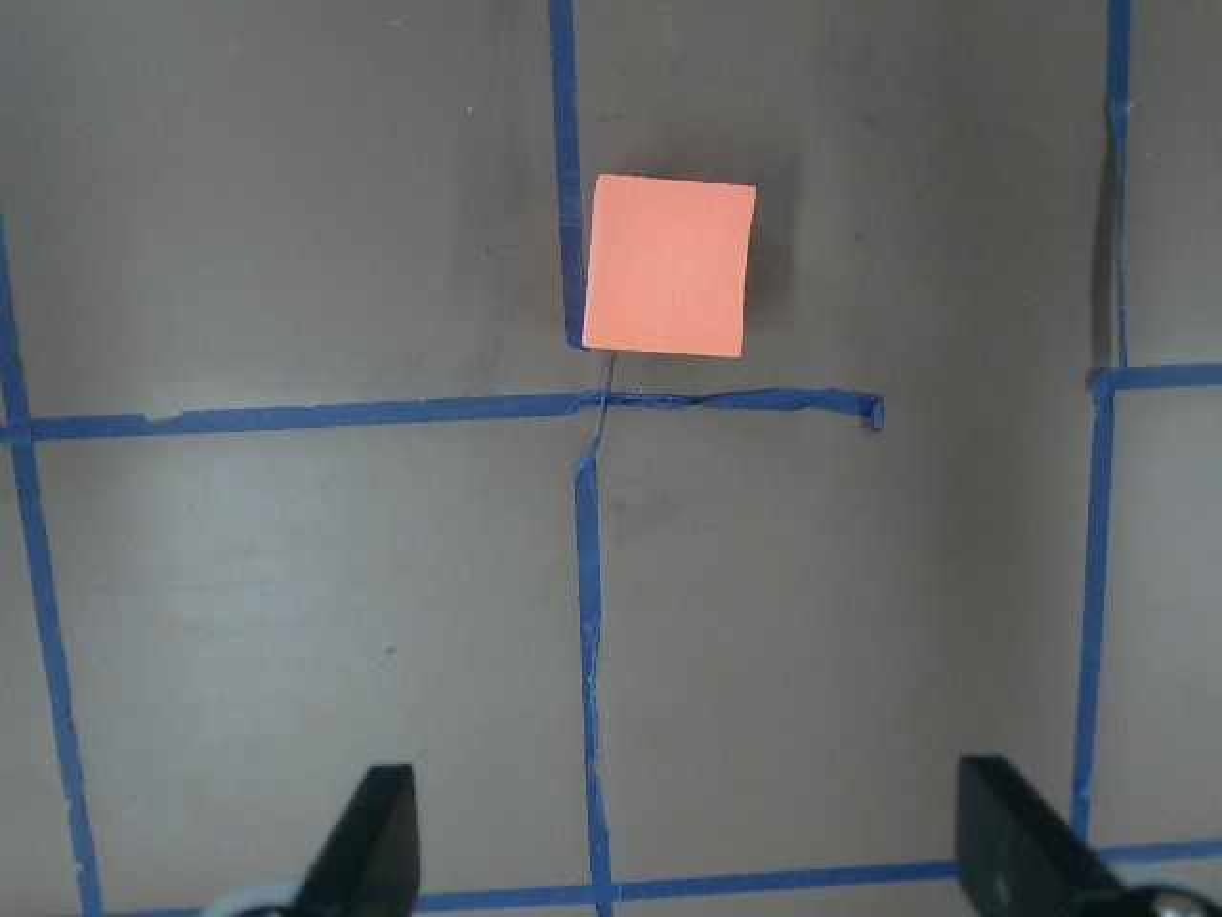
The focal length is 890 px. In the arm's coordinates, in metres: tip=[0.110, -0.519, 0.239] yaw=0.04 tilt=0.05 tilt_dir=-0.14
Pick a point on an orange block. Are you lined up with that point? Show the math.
Orange block: at (669, 239)
Where the gripper would land: (619, 528)
Gap right in the picture: about 0.018 m
Gap up in the picture: about 0.119 m
Picture right, in the arm's axes = (cos(yaw), sin(yaw)) = (cos(0.04), sin(0.04)) = (0.999, 0.040)
Picture up, in the arm's axes = (-sin(yaw), cos(yaw)) = (-0.040, 0.999)
Move = gap right * picture right + gap up * picture up = 0.018 * (0.999, 0.040) + 0.119 * (-0.040, 0.999) = (0.013, 0.120) m
Goal = tip + move = (0.110, -0.519) + (0.013, 0.120) = (0.123, -0.399) m
Distance to move = sqrt(0.013^2 + 0.120^2) = 0.121 m
Lined up (within 0.02 m)? 0.121 >= 0.02, so no
